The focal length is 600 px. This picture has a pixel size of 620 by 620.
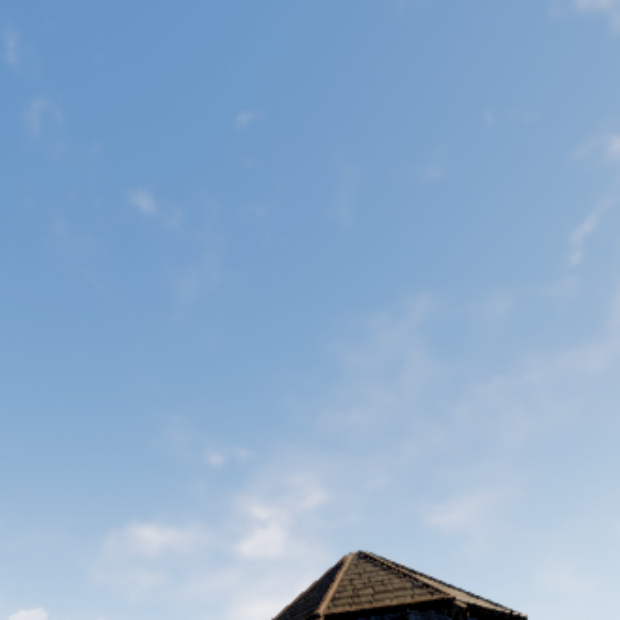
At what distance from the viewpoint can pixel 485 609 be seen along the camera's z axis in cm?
1095

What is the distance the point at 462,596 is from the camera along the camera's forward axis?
459 inches

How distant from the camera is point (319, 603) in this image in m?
10.8

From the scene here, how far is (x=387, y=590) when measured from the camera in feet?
36.6

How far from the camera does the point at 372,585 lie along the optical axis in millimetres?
11501

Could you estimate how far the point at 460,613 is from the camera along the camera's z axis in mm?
10026

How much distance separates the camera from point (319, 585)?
12.8m

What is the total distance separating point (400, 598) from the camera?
10610 millimetres

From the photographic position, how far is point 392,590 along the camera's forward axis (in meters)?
11.1
